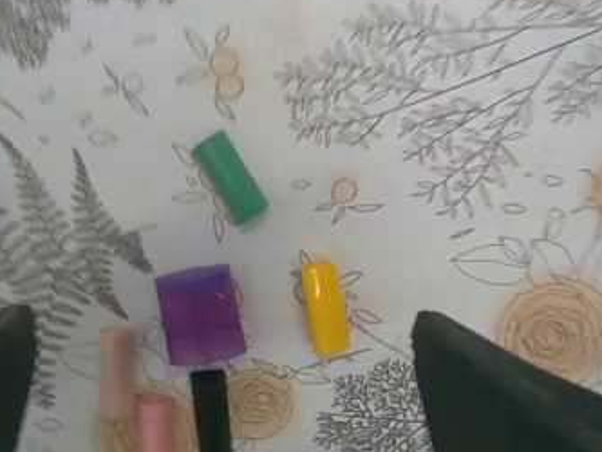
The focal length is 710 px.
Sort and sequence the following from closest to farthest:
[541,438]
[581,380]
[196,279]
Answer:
[541,438] → [196,279] → [581,380]

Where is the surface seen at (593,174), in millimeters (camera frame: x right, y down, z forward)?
(97, -17, 246)

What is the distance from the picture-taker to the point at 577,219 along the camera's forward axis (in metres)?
0.247

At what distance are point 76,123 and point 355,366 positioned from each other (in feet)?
0.418

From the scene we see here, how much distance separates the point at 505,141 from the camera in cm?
24.3

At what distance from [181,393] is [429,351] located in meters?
0.131

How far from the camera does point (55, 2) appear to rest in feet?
0.756

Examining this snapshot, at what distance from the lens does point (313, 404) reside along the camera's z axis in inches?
9.90

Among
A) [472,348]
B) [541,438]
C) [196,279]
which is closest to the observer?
[541,438]

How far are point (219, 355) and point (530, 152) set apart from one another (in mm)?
123

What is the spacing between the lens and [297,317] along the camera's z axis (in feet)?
0.811

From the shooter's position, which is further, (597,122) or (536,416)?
(597,122)

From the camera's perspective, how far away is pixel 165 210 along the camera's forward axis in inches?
9.47

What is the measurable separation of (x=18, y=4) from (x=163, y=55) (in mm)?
52

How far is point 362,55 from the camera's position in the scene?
237mm

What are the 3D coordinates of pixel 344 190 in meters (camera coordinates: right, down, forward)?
(0.014, -0.012, 0.243)

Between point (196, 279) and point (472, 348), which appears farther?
point (196, 279)

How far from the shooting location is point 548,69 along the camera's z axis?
241 mm

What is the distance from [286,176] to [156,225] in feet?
0.156

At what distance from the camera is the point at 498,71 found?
0.787ft

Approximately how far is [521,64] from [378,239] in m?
0.073

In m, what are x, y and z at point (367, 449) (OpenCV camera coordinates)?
(0.023, 0.080, 0.254)

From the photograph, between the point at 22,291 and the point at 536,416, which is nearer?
the point at 536,416
